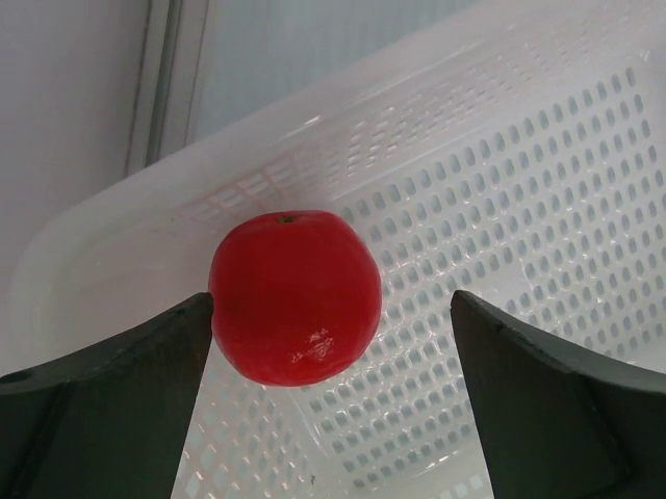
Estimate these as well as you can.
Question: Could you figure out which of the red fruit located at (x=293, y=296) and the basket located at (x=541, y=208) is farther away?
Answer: The basket

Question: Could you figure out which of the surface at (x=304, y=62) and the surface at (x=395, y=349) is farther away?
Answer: The surface at (x=395, y=349)

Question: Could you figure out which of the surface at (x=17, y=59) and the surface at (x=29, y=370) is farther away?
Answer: The surface at (x=17, y=59)

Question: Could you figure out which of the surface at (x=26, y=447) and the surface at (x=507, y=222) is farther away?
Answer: The surface at (x=507, y=222)

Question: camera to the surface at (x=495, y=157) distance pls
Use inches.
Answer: 8.8 inches

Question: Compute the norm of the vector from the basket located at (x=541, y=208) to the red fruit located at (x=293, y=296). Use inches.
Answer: 6.5 inches

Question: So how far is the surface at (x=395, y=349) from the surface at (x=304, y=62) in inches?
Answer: 6.5 inches

